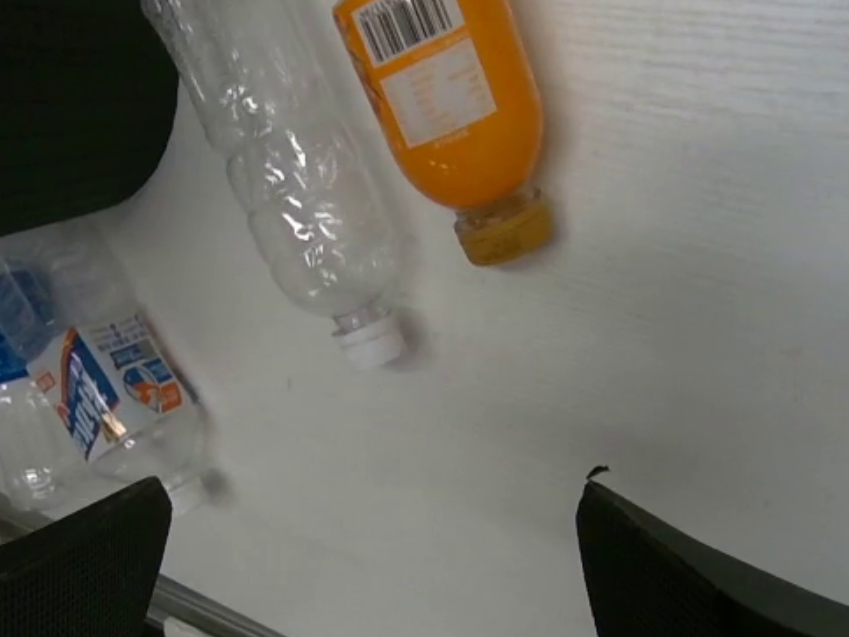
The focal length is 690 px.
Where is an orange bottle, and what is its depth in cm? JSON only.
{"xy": [437, 51], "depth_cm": 24.5}
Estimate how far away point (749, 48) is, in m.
0.257
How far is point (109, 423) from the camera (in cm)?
40.7
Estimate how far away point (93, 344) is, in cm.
40.5
